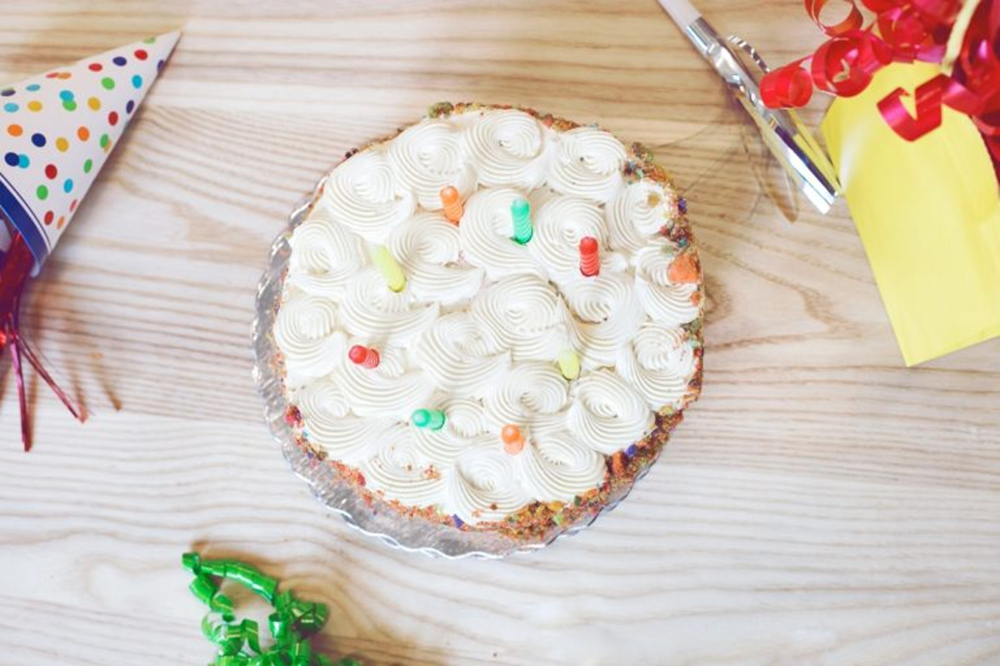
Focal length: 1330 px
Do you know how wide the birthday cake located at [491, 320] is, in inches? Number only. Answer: 8.7
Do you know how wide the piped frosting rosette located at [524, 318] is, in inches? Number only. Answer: 2.1
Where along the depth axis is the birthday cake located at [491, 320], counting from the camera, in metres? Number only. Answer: 0.682
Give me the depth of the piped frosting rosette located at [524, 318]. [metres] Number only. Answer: 0.680
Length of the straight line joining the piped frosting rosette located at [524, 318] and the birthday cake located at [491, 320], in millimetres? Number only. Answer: 17
